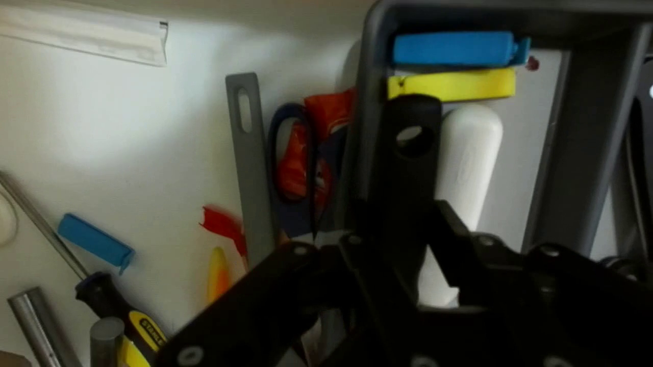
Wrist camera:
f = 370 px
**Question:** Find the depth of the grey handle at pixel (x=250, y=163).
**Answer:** Roughly 0.227 metres.

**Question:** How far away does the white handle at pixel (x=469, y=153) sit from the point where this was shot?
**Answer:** 0.185 metres, roughly.

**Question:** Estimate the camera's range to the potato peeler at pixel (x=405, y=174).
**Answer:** The camera is 0.152 metres from the potato peeler at pixel (x=405, y=174).

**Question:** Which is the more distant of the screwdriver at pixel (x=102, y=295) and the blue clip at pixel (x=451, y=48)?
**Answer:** the screwdriver

